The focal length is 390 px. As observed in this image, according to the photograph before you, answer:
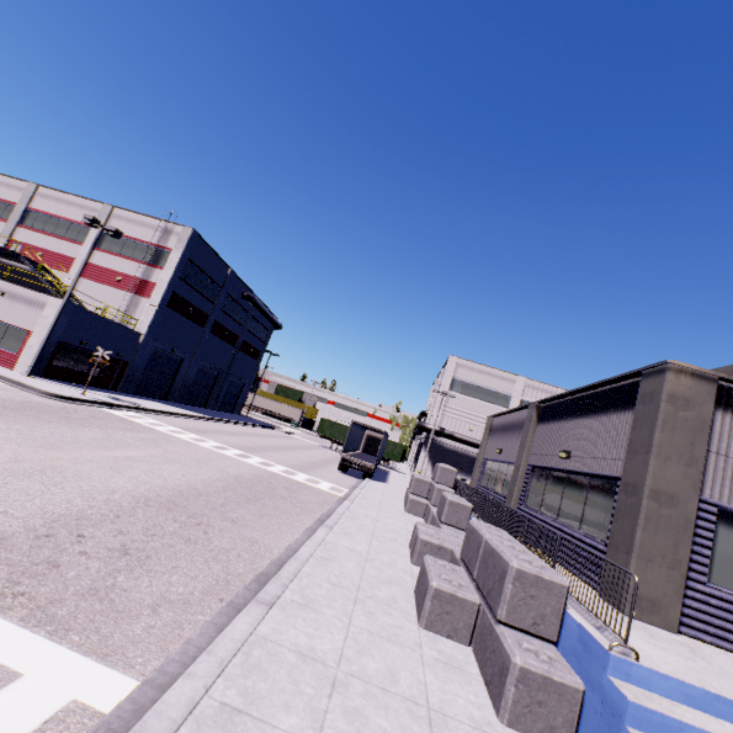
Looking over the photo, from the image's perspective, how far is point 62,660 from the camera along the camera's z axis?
433cm

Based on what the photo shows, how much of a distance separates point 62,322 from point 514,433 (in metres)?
27.4

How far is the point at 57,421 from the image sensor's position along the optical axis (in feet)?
50.4

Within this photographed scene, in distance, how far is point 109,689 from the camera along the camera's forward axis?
4.18 m

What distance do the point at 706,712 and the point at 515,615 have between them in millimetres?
2358

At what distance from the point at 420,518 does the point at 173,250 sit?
2938cm

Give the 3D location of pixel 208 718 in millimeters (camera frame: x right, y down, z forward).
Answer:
(-1513, 3387, 3885)

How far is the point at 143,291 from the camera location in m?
33.3

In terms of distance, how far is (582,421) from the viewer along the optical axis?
469 inches

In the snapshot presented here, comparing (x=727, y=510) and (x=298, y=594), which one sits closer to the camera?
(x=298, y=594)

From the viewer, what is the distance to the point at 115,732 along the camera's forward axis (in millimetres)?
3657

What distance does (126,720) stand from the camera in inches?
150

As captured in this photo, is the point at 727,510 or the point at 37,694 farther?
the point at 727,510

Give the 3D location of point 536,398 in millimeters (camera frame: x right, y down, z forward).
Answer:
(19411, 3649, 44872)

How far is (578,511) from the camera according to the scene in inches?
425

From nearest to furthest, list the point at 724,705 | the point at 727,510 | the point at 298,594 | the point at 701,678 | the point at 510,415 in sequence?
the point at 724,705
the point at 701,678
the point at 298,594
the point at 727,510
the point at 510,415

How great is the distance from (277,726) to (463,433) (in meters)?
42.5

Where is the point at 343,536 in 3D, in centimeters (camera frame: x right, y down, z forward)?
(-68, 503, 1181)

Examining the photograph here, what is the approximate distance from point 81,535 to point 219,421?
31614 mm

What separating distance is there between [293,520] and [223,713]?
8.94m

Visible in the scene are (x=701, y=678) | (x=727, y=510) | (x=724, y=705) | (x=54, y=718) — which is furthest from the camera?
(x=727, y=510)

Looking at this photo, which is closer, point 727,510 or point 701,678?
point 701,678

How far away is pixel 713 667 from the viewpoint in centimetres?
604
